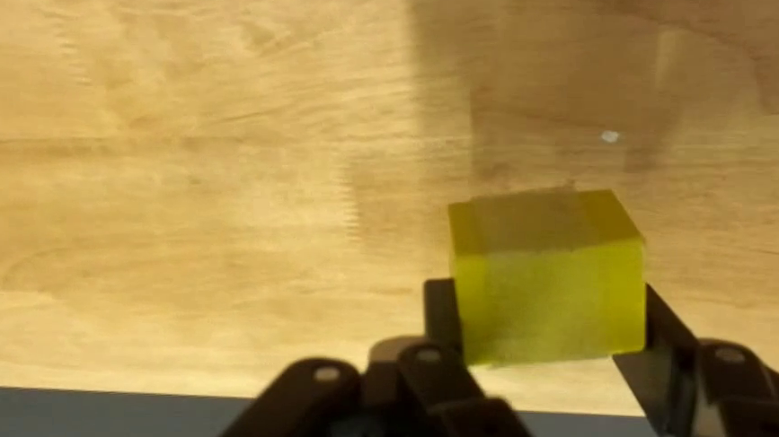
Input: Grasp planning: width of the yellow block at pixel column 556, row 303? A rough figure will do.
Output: 4 cm
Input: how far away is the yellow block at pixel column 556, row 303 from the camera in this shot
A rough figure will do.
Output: 14 cm
